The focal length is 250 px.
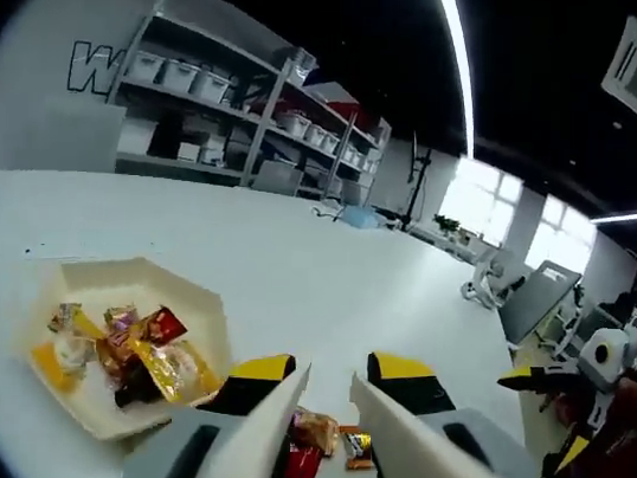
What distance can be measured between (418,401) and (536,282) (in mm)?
1134

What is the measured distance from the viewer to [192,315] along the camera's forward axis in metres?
0.226

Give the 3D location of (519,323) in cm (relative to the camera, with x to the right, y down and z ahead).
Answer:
(70.8, 29.8, 63.5)

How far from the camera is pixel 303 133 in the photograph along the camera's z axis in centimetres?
275.7

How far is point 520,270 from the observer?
3811 millimetres

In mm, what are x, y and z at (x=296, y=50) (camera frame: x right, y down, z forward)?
(-255, -1999, 2090)

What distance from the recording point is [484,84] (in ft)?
7.409

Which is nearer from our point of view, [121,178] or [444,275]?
[121,178]

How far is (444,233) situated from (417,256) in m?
2.491

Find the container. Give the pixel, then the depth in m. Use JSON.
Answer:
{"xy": [200, 303], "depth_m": 0.233}

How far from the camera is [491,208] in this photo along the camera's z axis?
4.329 metres

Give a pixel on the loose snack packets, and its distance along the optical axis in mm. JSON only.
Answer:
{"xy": [314, 441], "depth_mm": 136}

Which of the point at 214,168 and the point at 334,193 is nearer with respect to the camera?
the point at 214,168

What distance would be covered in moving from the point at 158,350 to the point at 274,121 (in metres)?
2.787

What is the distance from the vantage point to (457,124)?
3776 millimetres

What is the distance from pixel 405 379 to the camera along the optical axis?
2.98 inches

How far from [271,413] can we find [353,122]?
360.7 centimetres

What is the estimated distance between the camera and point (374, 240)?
1.013 m

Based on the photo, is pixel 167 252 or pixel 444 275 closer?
pixel 167 252
